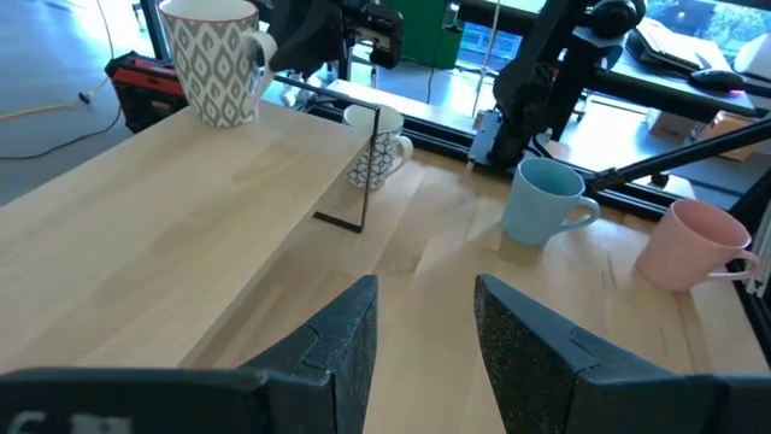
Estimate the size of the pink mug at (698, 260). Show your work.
Actual size ≈ 11.6 cm
Opposite edges: (682, 291), (726, 212)
Apparent size = √((726 − 682)² + (291 − 212)²) = 90 px
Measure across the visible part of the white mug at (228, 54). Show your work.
Actual size ≈ 9.6 cm
Opposite edges: (176, 69), (275, 42)
Apparent size = √((275 − 176)² + (69 − 42)²) = 103 px
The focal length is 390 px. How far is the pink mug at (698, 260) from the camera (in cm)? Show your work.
Distance from the camera = focal length × actual size / apparent size = 390 × 11.6 / 90 = 50.3 cm
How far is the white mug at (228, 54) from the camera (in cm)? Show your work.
Distance from the camera = focal length × actual size / apparent size = 390 × 9.6 / 103 = 36.3 cm
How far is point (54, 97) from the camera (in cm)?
215.9
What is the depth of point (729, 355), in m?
0.46
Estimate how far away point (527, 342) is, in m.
0.07
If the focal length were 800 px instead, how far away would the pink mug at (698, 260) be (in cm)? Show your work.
Distance from the camera = focal length × actual size / apparent size = 800 × 11.6 / 90 = 103.1 cm
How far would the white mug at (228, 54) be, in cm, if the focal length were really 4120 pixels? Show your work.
Distance from the camera = focal length × actual size / apparent size = 4120 × 9.6 / 103 = 384.0 cm
